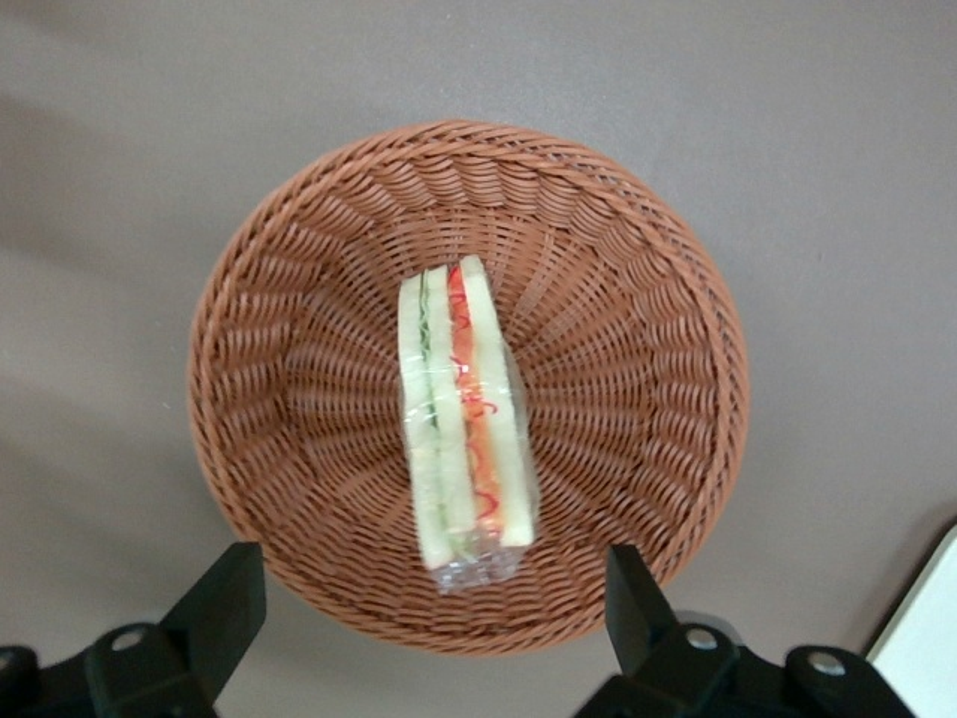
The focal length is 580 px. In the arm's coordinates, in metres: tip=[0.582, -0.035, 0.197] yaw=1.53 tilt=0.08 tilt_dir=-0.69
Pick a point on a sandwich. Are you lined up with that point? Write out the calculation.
Sandwich: pixel (465, 421)
Going straight down, the gripper lands at: (463, 440)
Gap right in the image: about 0.001 m
Gap up in the image: about 0.007 m
Image right, in the arm's axes = (cos(yaw), sin(yaw)) = (cos(1.53), sin(1.53)) = (0.041, 0.999)
Image up, in the arm's axes = (-sin(yaw), cos(yaw)) = (-0.999, 0.041)
Move = gap right * image right + gap up * image up = 0.001 * (0.041, 0.999) + 0.007 * (-0.999, 0.041) = (-0.007, 0.001) m
Goal = tip + move = (0.582, -0.035) + (-0.007, 0.001) = (0.575, -0.034) m
Length of the move = sqrt((-0.007)^2 + 0.001^2) = 0.007 m
Lined up (within 0.02 m)? 0.007 < 0.02, so yes
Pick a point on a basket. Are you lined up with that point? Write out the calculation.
Basket: pixel (299, 299)
Going straight down, the gripper lands at: (463, 440)
Gap right in the image: about -0.100 m
Gap up in the image: about 0.050 m
Image right, in the arm's axes = (cos(yaw), sin(yaw)) = (cos(1.53), sin(1.53)) = (0.041, 0.999)
Image up, in the arm's axes = (-sin(yaw), cos(yaw)) = (-0.999, 0.041)
Move = gap right * image right + gap up * image up = -0.100 * (0.041, 0.999) + 0.050 * (-0.999, 0.041) = (-0.054, -0.098) m
Goal = tip + move = (0.582, -0.035) + (-0.054, -0.098) = (0.528, -0.133) m
Length of the move = sqrt((-0.054)^2 + (-0.098)^2) = 0.112 m
Lined up (within 0.02 m)? 0.112 >= 0.02, so no
